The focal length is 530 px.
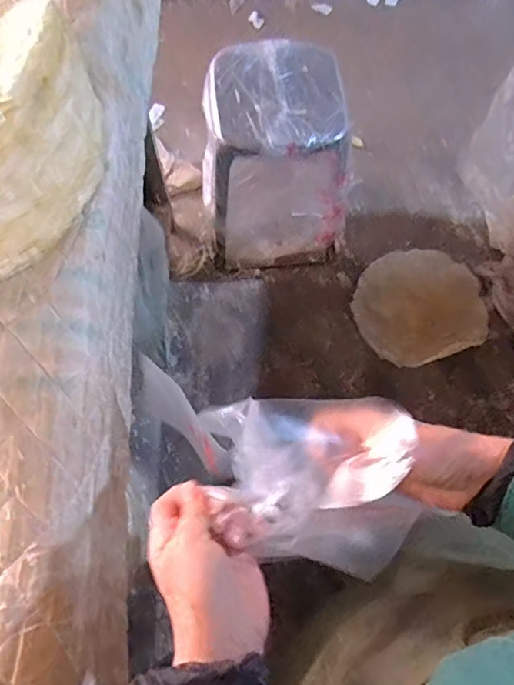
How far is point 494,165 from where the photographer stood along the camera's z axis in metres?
1.089

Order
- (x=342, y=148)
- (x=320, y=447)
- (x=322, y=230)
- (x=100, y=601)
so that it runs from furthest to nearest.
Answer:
(x=322, y=230), (x=342, y=148), (x=100, y=601), (x=320, y=447)

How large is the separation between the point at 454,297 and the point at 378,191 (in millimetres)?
418

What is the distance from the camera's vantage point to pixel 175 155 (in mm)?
1613

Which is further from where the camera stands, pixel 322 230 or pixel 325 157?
pixel 322 230

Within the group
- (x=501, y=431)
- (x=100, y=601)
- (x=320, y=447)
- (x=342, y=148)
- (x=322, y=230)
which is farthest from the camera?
(x=501, y=431)

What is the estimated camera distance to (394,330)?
1476 millimetres

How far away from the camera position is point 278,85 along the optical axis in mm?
1129

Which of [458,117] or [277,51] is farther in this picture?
[458,117]

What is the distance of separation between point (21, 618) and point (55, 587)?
33 millimetres

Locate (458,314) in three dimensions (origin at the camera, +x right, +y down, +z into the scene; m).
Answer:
(0.573, -0.080, 1.504)

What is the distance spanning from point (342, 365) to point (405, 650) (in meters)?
1.112

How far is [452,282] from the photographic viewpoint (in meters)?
1.530

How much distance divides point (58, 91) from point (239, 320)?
98.8 centimetres

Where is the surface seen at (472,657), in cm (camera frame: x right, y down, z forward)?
(8.4, 12.2, 20.5)

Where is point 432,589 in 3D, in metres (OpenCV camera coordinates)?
(0.138, 0.194, 0.415)

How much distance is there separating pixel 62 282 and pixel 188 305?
35.79 inches

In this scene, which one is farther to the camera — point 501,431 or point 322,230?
point 501,431

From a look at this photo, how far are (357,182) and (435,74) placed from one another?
84.2 cm

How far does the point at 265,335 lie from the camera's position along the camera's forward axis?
146.8cm

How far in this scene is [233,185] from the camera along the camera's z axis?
1200 millimetres

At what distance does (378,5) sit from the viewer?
189.9 centimetres

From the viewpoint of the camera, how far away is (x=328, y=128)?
1102 mm
